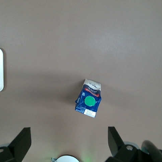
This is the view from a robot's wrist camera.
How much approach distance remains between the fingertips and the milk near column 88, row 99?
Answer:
About 253 mm, forward only.
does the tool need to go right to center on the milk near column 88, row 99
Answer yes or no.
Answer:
yes
